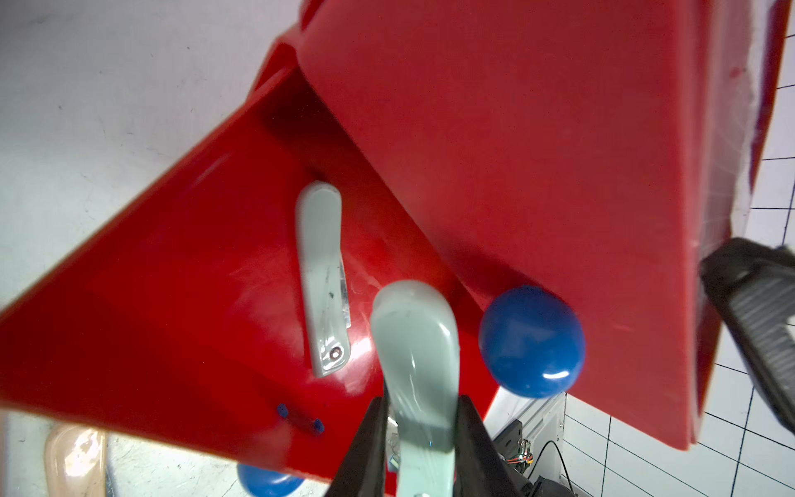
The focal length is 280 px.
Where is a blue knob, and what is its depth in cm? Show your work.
Pixel: (531, 339)
Edge pixels: (483, 359), (581, 326)
Apparent size = √((581 - 483)² + (359 - 326)²) = 103 px
True size ≈ 2.7 cm
Distance = focal length × true size / apparent size = 280 × 2.7 / 103 = 7.3 cm
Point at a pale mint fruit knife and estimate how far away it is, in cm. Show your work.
Pixel: (415, 344)
Edge pixels: (387, 394), (459, 383)
Apparent size = √((459 - 387)² + (394 - 383)²) = 73 px
True size ≈ 2.2 cm
Distance = focal length × true size / apparent size = 280 × 2.2 / 73 = 8.4 cm
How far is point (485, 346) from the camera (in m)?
0.080
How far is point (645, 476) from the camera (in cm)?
52.3
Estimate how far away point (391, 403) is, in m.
0.085
